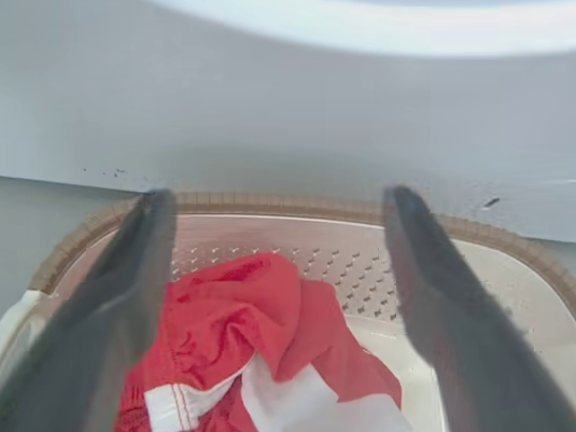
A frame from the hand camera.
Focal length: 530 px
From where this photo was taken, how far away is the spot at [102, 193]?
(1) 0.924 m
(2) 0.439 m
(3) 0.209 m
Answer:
(2) 0.439 m
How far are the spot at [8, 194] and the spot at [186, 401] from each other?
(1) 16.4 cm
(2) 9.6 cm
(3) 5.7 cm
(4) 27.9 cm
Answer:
(4) 27.9 cm
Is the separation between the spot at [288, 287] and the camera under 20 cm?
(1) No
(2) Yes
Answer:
(1) No
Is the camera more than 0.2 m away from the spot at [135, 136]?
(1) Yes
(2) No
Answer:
(1) Yes
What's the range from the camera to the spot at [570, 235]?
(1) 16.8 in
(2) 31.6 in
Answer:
(1) 16.8 in
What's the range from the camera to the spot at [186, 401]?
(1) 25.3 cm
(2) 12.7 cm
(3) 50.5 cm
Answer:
(1) 25.3 cm
